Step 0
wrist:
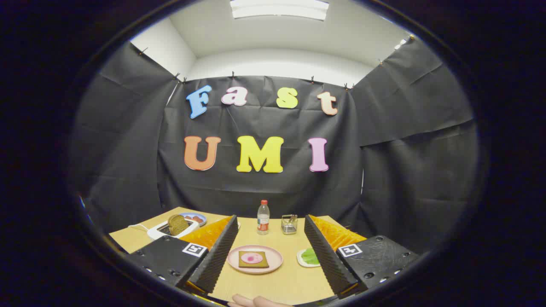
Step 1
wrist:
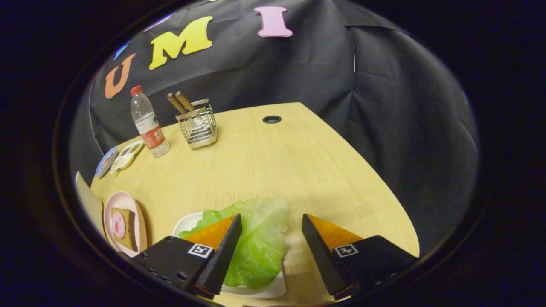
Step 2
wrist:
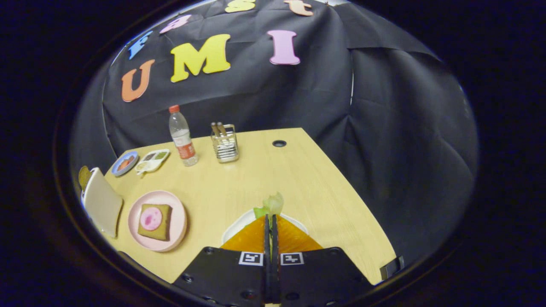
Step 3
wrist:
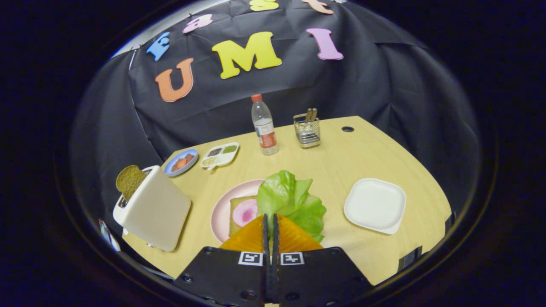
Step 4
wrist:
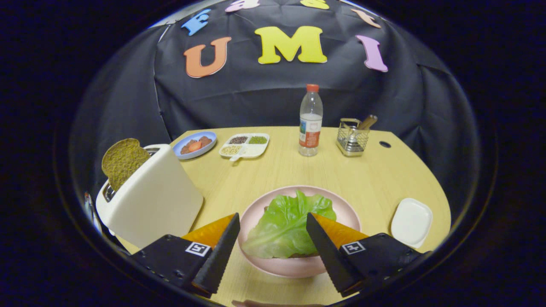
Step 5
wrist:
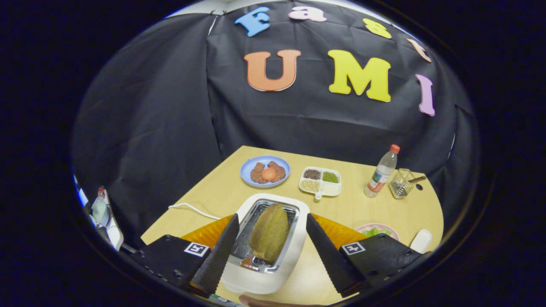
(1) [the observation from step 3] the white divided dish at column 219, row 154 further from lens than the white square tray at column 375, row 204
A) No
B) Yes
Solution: B) Yes
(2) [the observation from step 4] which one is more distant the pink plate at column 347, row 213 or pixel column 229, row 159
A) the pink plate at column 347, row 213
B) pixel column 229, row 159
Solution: B) pixel column 229, row 159
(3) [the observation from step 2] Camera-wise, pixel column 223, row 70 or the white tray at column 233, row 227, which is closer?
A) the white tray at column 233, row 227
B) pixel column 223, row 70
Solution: A) the white tray at column 233, row 227
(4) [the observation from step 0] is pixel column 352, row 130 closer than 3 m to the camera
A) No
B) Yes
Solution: B) Yes
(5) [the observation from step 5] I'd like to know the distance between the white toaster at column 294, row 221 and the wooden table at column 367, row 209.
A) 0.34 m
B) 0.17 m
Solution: A) 0.34 m
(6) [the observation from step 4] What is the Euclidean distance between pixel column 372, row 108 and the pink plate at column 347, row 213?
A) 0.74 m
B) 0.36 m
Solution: A) 0.74 m
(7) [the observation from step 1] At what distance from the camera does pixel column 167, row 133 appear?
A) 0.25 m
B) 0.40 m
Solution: B) 0.40 m
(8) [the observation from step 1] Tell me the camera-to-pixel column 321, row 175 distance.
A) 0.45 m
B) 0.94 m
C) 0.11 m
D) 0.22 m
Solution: D) 0.22 m
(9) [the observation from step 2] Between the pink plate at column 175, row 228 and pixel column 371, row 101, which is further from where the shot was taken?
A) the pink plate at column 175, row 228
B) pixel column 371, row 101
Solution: B) pixel column 371, row 101
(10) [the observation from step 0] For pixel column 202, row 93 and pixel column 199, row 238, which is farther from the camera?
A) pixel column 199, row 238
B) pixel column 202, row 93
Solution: B) pixel column 202, row 93
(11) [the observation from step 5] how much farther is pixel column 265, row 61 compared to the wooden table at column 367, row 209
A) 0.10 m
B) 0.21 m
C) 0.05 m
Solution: B) 0.21 m
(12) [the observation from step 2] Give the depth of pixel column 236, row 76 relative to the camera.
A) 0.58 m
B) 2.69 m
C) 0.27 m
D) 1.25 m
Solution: A) 0.58 m
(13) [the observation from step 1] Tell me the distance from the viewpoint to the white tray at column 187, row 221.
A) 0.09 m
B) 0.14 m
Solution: B) 0.14 m
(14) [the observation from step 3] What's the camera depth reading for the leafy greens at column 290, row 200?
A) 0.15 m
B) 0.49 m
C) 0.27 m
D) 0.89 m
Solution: A) 0.15 m
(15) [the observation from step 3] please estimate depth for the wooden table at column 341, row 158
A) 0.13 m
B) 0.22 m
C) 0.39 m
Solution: C) 0.39 m
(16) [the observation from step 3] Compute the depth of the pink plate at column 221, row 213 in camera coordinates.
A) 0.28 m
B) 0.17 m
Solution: A) 0.28 m
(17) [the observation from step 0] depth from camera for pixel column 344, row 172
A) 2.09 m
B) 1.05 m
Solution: B) 1.05 m
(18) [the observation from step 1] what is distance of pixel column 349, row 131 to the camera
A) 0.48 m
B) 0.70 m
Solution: B) 0.70 m
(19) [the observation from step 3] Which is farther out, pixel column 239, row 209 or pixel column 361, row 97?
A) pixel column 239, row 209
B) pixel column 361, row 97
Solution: B) pixel column 361, row 97
